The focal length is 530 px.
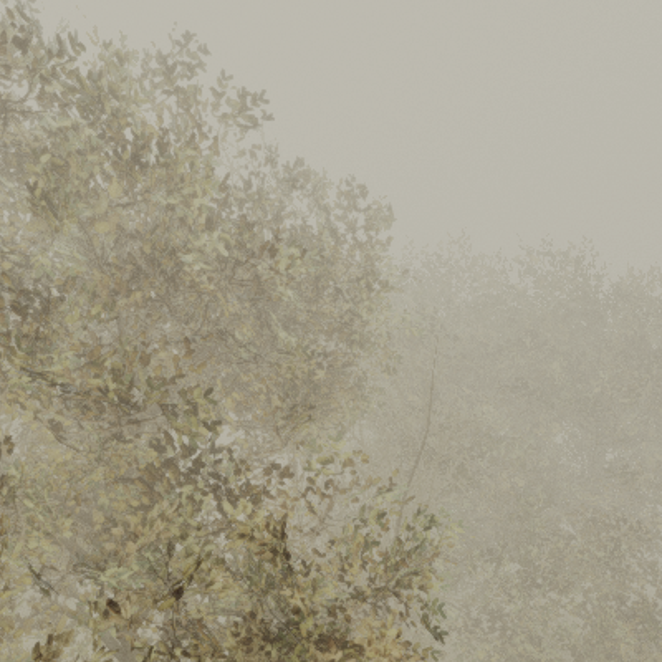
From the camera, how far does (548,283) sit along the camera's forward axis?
16.9 metres

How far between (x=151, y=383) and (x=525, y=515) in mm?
12722

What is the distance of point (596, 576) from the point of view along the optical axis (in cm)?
1408

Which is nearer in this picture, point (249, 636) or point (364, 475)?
point (249, 636)

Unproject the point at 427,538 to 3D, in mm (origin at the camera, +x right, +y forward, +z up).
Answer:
(1035, 5324, -2220)

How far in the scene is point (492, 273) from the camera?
62.9 feet

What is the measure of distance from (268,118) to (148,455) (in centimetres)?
446

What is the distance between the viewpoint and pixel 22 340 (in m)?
5.58

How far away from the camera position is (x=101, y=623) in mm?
4316

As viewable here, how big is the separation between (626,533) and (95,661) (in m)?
14.5

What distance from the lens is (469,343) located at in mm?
17481

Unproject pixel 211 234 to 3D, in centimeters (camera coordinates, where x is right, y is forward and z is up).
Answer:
(-129, 605, 100)

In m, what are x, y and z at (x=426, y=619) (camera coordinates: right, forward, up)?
(0.93, 4.77, -2.82)

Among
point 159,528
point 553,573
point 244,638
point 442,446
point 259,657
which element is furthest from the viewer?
point 553,573

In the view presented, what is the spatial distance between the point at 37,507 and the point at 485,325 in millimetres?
15390

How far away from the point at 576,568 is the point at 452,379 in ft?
21.3

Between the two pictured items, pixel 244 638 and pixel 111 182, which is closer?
pixel 244 638

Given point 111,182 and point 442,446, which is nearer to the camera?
point 111,182

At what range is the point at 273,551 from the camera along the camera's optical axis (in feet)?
13.7

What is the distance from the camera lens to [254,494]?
5345mm

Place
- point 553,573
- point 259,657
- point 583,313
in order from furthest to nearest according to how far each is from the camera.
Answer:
point 583,313 → point 553,573 → point 259,657

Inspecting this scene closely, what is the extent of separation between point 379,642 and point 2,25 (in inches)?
295

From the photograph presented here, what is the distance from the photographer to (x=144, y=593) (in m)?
4.67
